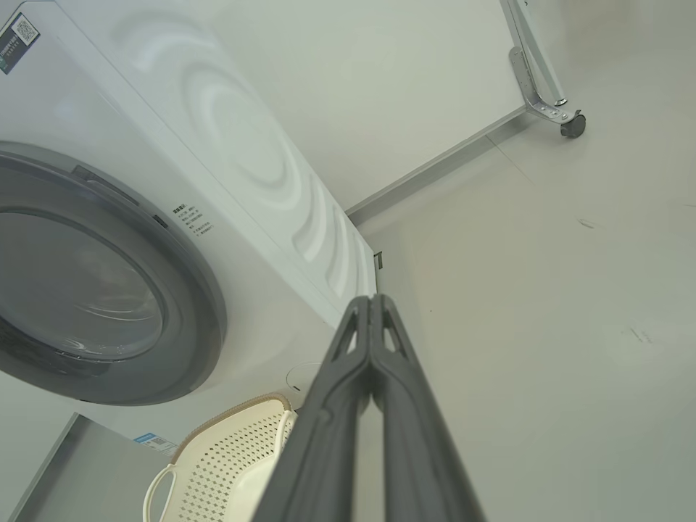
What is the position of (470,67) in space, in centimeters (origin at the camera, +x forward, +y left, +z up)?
(90.4, -32.1, 51.1)

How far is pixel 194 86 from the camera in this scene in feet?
1.736

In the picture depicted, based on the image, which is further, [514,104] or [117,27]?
[514,104]

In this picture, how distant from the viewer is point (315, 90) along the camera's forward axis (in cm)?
92.6

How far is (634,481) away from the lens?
13.56 inches

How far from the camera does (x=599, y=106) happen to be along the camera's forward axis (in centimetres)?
84.3

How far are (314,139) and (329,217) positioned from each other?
1.102 feet

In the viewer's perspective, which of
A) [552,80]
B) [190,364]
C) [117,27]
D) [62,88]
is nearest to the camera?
[62,88]

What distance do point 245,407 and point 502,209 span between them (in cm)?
67.7

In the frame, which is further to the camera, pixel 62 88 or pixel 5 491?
pixel 5 491

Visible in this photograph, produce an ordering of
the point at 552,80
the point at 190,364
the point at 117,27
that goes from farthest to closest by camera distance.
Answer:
the point at 552,80 > the point at 190,364 > the point at 117,27

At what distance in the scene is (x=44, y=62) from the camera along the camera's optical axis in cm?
35.7

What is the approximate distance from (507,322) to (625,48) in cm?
99.8

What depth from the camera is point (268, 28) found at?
33.50 inches

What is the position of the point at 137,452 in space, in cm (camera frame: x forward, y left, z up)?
(99.9, 57.4, -52.4)

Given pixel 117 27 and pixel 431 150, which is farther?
pixel 431 150

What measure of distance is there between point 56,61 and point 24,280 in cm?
37.6

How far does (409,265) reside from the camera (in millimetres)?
868

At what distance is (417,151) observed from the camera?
1.018 meters

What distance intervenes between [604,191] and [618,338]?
33.9cm

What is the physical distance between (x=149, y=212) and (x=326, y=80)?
25.54 inches

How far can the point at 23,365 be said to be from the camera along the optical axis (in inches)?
23.51

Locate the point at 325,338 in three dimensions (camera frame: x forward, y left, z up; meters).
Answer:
(0.581, 0.034, -0.124)
